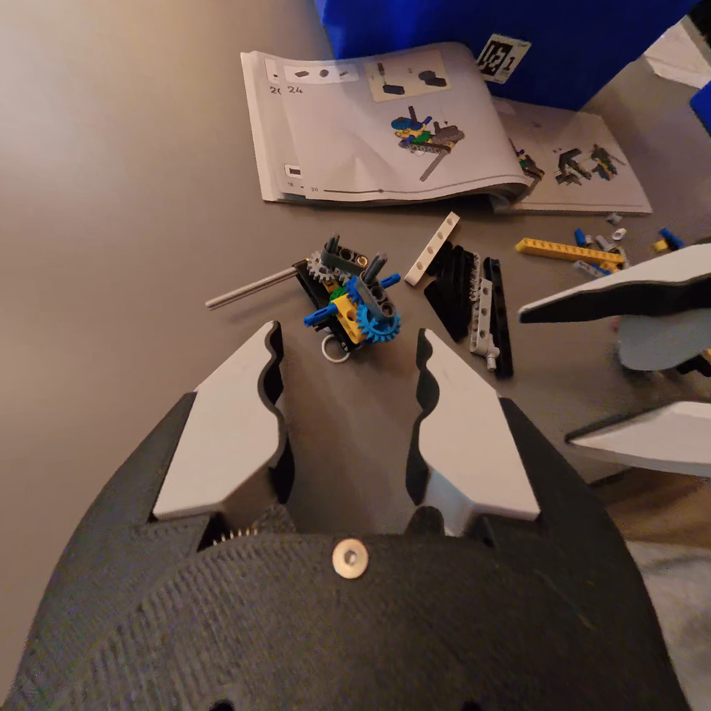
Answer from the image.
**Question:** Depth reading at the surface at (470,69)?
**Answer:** approximately 22.3 centimetres

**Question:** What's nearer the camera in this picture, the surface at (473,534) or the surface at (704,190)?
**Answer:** the surface at (473,534)

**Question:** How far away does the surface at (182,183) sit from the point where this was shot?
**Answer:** approximately 16.7 centimetres

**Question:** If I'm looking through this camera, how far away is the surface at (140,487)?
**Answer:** approximately 6.5 centimetres

